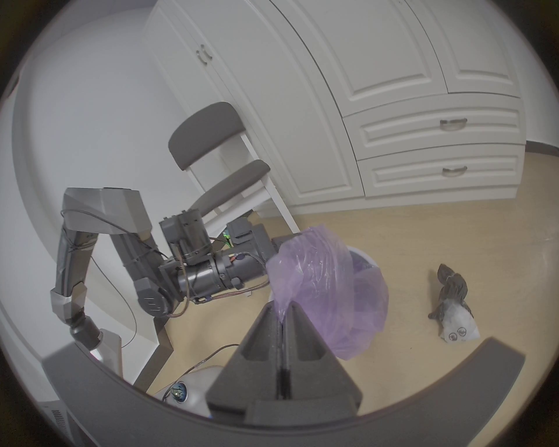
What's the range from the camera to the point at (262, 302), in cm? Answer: ~59 centimeters
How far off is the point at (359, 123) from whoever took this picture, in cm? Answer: ~45 centimeters
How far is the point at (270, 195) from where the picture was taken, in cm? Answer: ~46 centimeters
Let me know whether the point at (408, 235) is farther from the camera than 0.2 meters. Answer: yes
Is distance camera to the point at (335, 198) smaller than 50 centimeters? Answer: no
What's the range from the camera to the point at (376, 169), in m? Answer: ~0.54 meters
